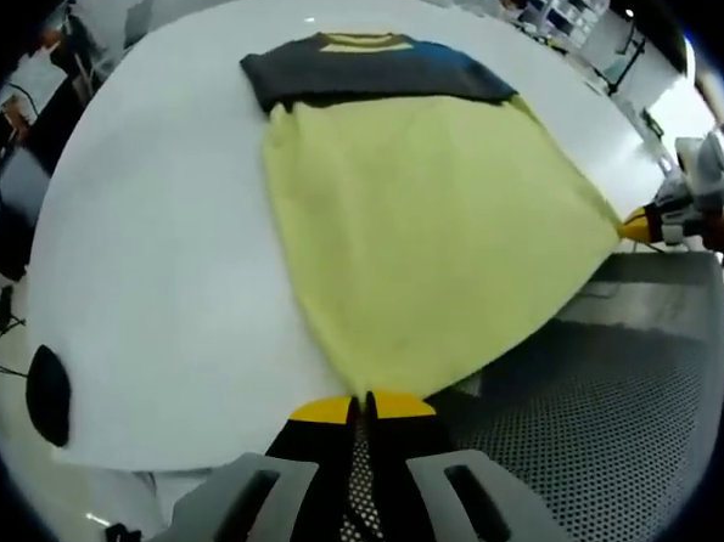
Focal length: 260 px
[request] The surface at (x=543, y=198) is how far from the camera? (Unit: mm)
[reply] 200
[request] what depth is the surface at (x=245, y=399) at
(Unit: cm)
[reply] 12.0
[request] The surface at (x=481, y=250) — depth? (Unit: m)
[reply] 0.168
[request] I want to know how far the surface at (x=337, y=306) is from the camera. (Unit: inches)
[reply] 5.6
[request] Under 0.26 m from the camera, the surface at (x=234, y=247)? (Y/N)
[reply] Y
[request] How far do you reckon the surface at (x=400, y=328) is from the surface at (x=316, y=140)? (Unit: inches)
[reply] 5.9
